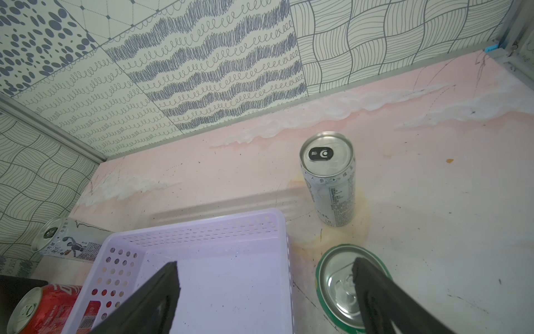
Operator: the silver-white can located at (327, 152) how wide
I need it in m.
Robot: 0.048 metres.
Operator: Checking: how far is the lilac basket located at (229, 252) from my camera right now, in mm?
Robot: 328 millimetres.
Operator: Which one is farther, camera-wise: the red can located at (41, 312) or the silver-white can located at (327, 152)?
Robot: The red can.
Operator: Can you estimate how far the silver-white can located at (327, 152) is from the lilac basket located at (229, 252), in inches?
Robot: 9.5 inches.
